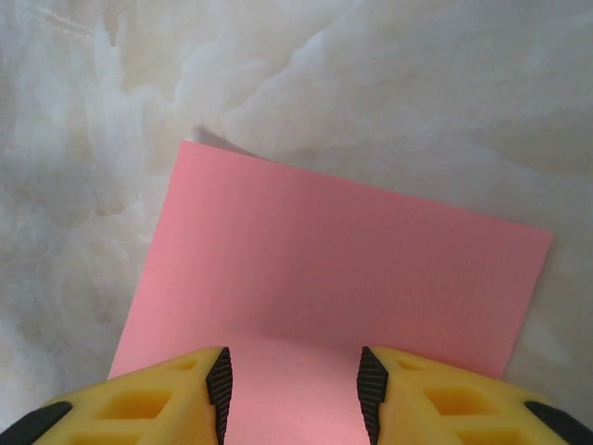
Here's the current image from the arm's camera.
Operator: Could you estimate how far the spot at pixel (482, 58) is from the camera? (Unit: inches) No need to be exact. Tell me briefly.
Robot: From the lens, the spot at pixel (482, 58) is about 3 inches away.
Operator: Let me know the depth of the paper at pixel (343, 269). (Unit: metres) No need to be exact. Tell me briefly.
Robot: Looking through the camera, the paper at pixel (343, 269) is about 0.09 metres away.
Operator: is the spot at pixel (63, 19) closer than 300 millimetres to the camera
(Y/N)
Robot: Y
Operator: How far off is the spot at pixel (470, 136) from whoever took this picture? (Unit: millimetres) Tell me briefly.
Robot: From the viewpoint of this photo, the spot at pixel (470, 136) is 76 millimetres away.
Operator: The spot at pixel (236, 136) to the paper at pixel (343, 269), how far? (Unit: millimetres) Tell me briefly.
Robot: Going straight from the spot at pixel (236, 136) to the paper at pixel (343, 269) covers 50 millimetres.
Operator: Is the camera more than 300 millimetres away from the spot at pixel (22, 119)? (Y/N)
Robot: N
